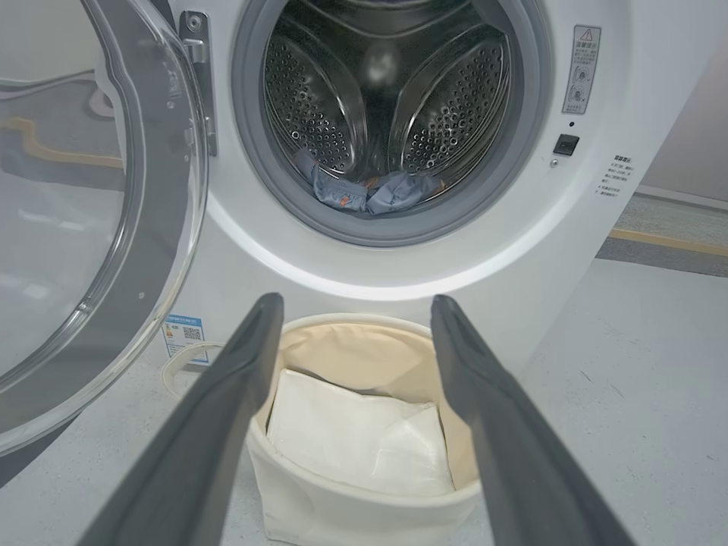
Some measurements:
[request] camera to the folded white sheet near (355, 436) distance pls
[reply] Approximately 53.8 centimeters.
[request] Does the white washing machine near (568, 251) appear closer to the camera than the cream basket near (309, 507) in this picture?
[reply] no
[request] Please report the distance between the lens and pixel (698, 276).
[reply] Close to 118.1 centimeters.
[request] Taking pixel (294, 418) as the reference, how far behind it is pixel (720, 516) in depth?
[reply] The gap is 8.2 centimeters.
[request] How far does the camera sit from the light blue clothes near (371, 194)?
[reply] The camera is 52.3 centimeters from the light blue clothes near (371, 194).
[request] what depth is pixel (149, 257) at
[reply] It's roughly 30.7 centimeters from the lens.
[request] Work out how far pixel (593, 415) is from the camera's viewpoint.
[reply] 71.0 centimeters, roughly.
